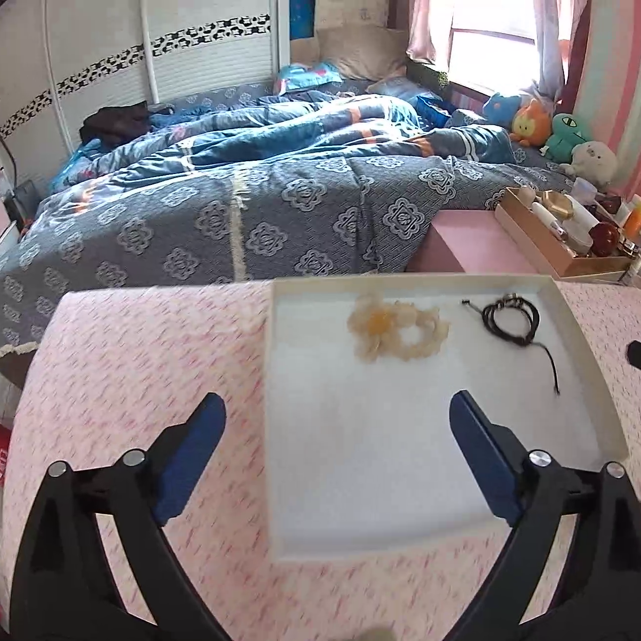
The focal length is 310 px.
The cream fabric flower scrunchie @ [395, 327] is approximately 5.4 centimetres in width.
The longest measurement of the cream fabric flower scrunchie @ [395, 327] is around 8.9 centimetres.
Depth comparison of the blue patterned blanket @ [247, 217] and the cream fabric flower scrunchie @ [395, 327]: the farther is the blue patterned blanket.
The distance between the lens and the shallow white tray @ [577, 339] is 26.0 centimetres.
